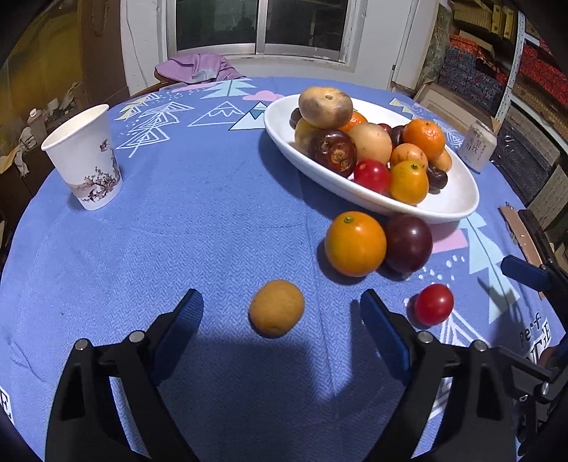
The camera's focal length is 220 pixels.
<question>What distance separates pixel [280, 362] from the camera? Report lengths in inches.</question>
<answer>The camera is 3.9 inches from pixel [280, 362].</answer>
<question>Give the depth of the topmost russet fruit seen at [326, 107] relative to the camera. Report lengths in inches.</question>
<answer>I'd estimate 5.7 inches.</answer>
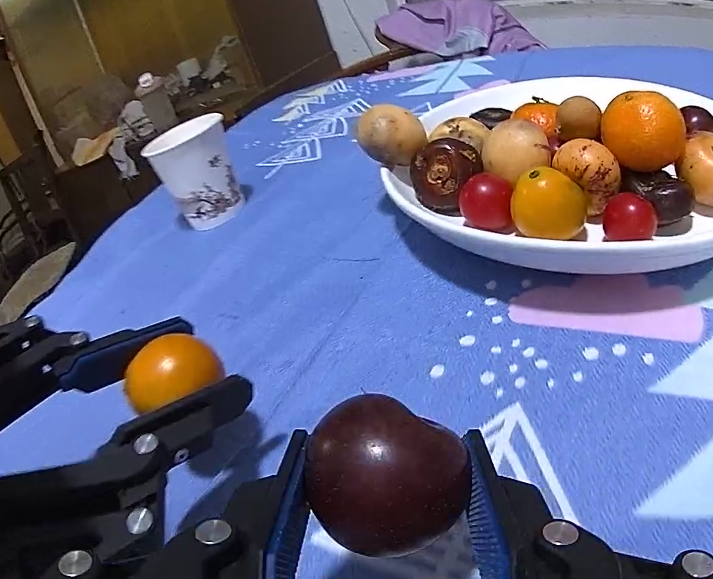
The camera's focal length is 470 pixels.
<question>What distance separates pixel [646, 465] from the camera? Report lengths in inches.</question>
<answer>The camera is 5.2 inches from pixel [646, 465].</answer>
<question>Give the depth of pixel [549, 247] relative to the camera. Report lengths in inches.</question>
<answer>I'd estimate 7.0 inches.</answer>
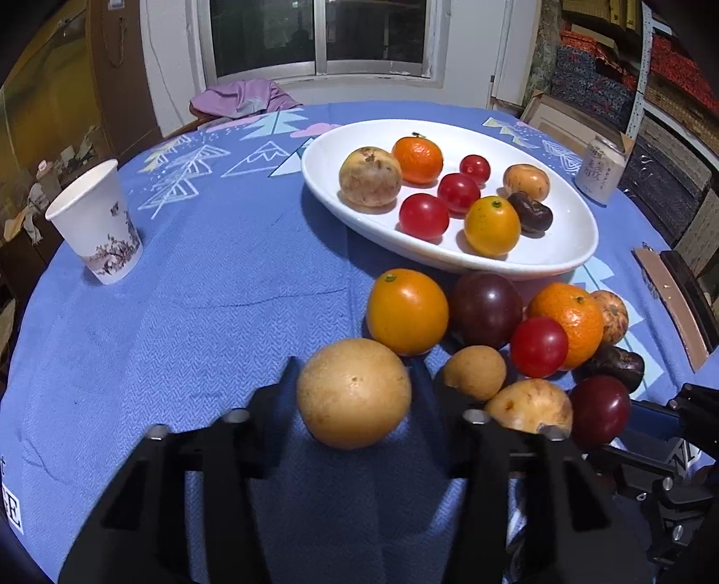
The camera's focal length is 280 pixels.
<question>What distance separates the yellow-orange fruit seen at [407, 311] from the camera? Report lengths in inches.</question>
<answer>The camera is 4.3 inches from the yellow-orange fruit seen at [407, 311].</answer>
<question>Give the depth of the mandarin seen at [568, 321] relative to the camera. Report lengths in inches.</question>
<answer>I'd estimate 4.0 inches.</answer>
